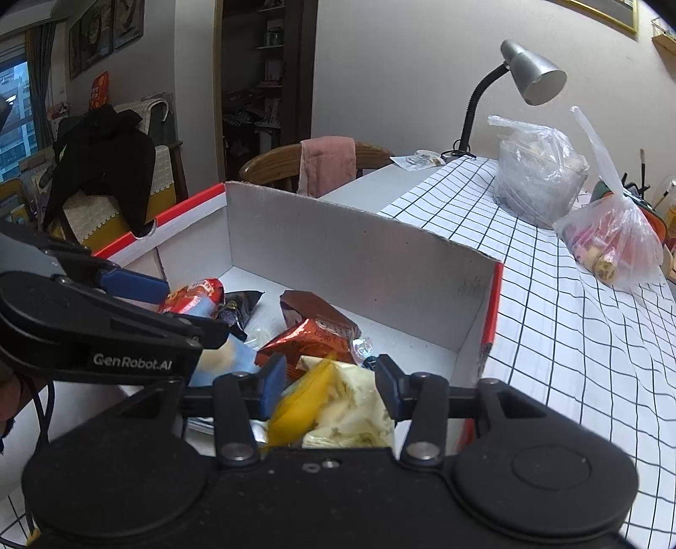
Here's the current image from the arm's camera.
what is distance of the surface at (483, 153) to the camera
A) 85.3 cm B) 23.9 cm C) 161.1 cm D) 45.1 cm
A)
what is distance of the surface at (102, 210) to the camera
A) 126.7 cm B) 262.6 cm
A)
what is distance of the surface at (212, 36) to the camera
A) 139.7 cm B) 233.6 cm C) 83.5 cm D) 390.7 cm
A)
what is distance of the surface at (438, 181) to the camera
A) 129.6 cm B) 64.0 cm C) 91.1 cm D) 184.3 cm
B)
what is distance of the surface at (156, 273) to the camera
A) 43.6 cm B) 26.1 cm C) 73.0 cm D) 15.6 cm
B)
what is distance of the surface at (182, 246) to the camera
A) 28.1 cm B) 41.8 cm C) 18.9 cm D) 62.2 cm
A)
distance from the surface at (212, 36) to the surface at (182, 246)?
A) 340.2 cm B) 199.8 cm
B)
